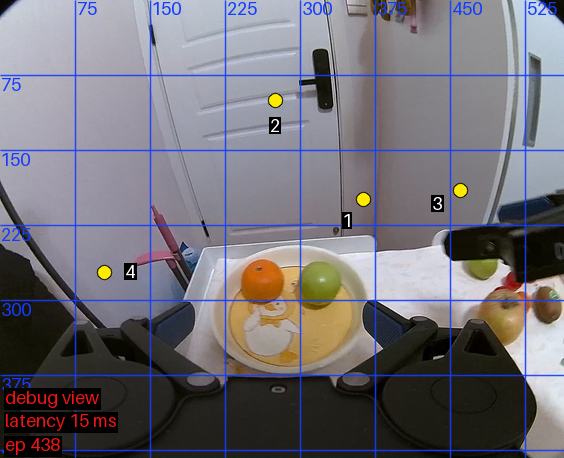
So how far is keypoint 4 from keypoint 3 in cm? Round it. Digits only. 103
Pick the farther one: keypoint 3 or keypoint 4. keypoint 4
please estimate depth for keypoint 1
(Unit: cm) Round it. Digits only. 131
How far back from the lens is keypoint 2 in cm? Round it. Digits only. 101
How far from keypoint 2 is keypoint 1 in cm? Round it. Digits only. 67
